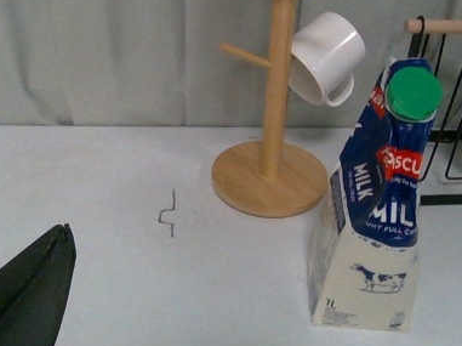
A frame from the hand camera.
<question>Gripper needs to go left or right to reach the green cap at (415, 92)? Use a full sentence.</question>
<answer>To grasp the green cap at (415, 92), the jaws have to slide right.</answer>
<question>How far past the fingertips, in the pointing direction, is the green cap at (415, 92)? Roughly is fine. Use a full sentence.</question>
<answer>The forward distance from the fingertips along the tool axis to the green cap at (415, 92) is 17 centimetres.</answer>
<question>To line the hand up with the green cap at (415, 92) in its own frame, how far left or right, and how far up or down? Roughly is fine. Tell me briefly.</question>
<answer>Move 10 centimetres to the right and 5 centimetres down.</answer>
